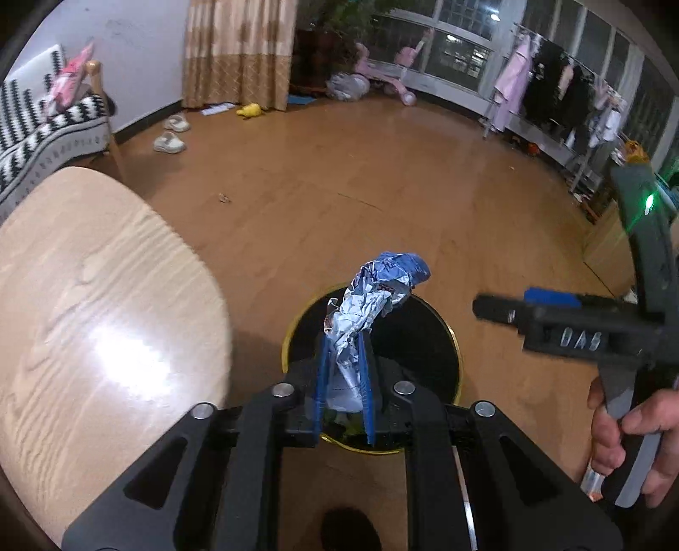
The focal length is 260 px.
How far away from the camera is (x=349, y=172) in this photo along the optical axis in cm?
104.2

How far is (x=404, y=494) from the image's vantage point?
1.263 feet

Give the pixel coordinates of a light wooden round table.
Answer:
(85, 305)

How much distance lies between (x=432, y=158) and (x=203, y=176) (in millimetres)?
1161

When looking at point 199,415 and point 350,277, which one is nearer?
point 199,415

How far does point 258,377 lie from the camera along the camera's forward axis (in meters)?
0.507

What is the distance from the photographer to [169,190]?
84.2cm

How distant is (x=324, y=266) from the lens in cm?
71.2

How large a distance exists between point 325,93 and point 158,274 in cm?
220.8

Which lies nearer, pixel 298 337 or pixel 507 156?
pixel 298 337

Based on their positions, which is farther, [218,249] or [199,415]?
[218,249]

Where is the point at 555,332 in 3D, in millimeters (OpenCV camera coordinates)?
(100, 27, 89)

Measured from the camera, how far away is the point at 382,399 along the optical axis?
0.248 feet

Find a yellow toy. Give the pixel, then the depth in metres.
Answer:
[251, 110], 1.328 metres

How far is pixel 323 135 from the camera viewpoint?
1250mm

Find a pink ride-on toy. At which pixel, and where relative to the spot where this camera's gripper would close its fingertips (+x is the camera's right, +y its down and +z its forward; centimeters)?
[405, 57], offset (60.6, -207.1, 162.2)

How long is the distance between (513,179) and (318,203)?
4.677ft

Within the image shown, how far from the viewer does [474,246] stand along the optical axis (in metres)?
0.877

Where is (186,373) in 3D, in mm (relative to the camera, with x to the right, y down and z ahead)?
(-75, 48, 104)

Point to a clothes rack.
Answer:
[552,98]

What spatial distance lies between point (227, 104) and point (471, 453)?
211.6 centimetres
